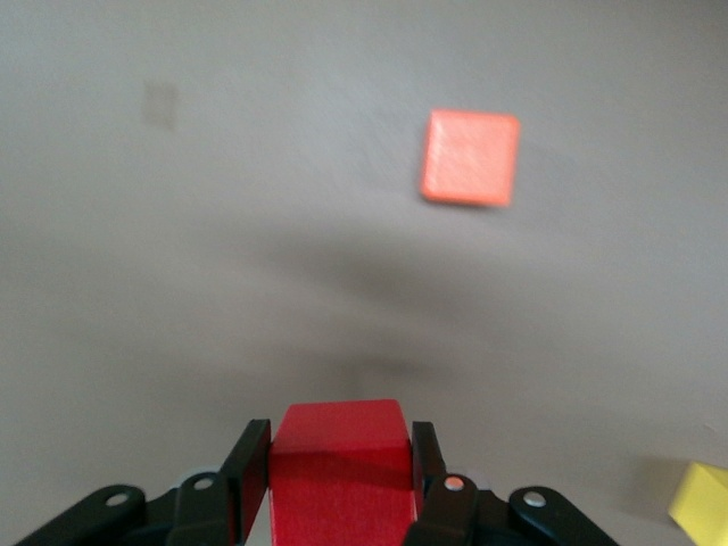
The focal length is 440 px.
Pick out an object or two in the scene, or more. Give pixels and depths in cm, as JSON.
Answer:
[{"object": "red block", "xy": [338, 465], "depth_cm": 14.5}]

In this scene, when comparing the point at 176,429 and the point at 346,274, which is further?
the point at 176,429

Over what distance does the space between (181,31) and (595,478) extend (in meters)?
0.448

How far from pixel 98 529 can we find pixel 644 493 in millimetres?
391

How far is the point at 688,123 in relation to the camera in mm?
290

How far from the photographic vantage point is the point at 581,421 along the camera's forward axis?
33.6 cm

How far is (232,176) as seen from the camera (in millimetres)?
312

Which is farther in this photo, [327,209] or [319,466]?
[327,209]

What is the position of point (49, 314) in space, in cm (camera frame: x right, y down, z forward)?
(-24.7, 2.8, 33.9)

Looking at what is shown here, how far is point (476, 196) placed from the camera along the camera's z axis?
0.850 feet

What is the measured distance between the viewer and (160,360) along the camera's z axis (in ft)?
1.122

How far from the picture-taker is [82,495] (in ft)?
1.212

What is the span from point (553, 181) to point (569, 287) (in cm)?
7.6

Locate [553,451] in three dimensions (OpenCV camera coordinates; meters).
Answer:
(0.145, 0.135, 0.342)

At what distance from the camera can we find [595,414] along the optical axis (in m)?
0.334

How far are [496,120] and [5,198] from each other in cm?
35.0

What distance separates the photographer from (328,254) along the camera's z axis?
320mm

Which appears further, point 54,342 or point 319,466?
point 54,342
